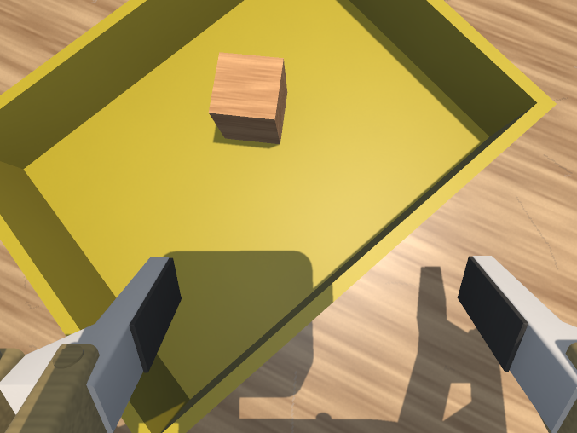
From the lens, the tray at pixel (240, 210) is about 4.7 inches away.
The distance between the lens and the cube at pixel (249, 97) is 4.0 inches.
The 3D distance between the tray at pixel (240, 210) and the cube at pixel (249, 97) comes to 1.5 inches.
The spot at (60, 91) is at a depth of 4.3 inches.
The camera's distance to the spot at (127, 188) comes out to 4.8 inches.
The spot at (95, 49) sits 4.2 inches from the camera.
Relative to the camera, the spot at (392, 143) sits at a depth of 4.7 inches.
